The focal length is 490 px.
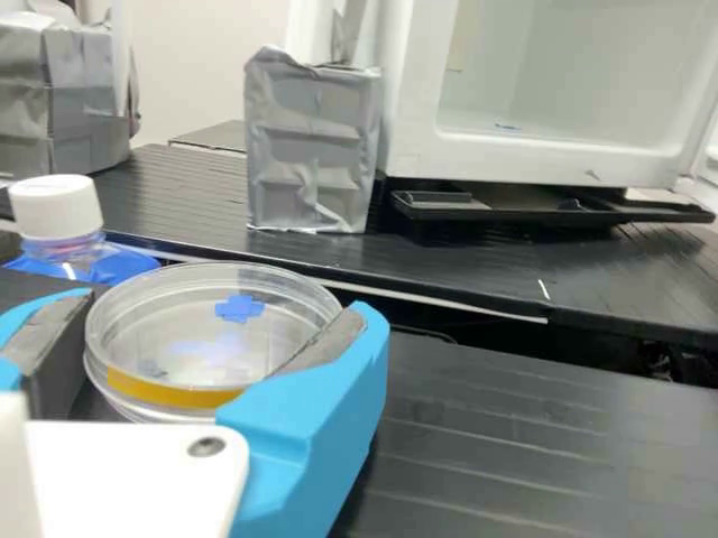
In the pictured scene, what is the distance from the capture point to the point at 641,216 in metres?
0.416

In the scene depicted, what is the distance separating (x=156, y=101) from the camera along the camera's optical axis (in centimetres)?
108.8

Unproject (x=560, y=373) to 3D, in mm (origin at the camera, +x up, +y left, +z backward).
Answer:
(-44, -82, -206)

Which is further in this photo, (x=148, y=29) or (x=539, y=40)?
(x=148, y=29)

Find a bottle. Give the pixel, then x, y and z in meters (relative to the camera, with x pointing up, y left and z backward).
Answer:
(79, 268), at (0.000, 0.154, -0.268)

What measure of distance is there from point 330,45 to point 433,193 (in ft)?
0.428

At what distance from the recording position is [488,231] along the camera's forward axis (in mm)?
399

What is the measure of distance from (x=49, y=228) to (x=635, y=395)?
0.288 m

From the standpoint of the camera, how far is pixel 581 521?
0.462ft

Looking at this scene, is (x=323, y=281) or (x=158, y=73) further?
(x=158, y=73)

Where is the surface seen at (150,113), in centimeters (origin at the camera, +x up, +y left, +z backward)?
(34.7, 47.4, -110.0)

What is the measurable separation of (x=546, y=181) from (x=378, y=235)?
0.531 ft

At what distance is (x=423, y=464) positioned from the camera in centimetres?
15.3

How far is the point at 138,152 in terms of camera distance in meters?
0.511

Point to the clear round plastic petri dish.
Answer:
[226, 337]

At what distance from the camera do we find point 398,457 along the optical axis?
0.154 meters

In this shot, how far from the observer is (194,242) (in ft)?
1.048

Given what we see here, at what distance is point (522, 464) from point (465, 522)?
3.3 centimetres

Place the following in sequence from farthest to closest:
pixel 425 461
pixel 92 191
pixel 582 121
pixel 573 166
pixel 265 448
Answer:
pixel 582 121
pixel 573 166
pixel 92 191
pixel 425 461
pixel 265 448
